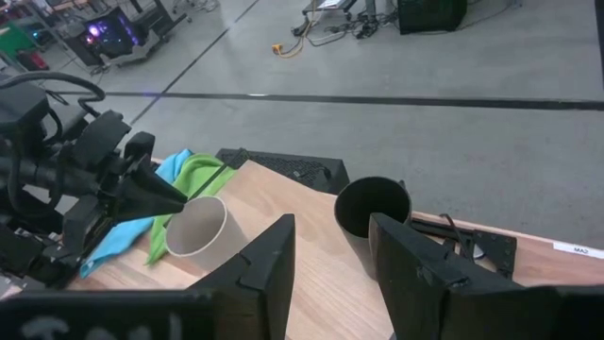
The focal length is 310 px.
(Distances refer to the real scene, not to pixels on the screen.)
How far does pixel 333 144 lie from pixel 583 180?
1282 millimetres

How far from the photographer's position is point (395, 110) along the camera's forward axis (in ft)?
6.786

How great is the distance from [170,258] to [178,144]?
2.212 metres

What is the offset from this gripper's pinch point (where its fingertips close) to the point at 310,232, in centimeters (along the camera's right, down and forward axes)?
(0.0, 7.3, 35.7)

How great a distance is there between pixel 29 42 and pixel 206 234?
675.9 centimetres

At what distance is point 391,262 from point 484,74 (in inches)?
93.11

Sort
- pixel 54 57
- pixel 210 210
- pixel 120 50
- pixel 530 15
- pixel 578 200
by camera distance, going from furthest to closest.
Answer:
pixel 54 57 → pixel 120 50 → pixel 530 15 → pixel 578 200 → pixel 210 210

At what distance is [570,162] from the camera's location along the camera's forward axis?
4.718ft

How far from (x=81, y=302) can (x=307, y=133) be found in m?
2.206

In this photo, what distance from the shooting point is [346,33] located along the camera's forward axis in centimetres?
301.2

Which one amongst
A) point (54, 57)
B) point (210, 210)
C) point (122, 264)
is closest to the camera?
point (210, 210)

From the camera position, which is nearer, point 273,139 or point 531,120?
point 531,120

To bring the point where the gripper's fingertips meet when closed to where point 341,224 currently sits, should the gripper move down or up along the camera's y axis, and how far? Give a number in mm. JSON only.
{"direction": "down", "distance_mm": 34}

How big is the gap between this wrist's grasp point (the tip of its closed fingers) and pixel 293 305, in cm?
33.2

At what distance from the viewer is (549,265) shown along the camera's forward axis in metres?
0.466

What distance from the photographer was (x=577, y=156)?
57.04 inches

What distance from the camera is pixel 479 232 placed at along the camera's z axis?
51.3cm

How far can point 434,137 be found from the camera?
71.37 inches

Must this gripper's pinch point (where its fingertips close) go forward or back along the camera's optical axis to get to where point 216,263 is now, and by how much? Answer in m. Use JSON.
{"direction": "forward", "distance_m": 0.270}

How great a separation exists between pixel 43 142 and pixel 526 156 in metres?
1.852

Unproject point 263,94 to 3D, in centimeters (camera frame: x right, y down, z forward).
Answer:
(-35.6, -70.0, 277.4)

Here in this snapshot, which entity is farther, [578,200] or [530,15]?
[530,15]

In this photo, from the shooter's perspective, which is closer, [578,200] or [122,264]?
[122,264]

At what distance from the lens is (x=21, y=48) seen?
16.156 feet

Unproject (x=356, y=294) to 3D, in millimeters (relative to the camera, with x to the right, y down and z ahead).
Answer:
(67, 154, 388)

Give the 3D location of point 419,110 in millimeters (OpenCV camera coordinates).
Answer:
(761, -408, 2004)

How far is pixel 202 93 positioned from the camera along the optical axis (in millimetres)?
3188
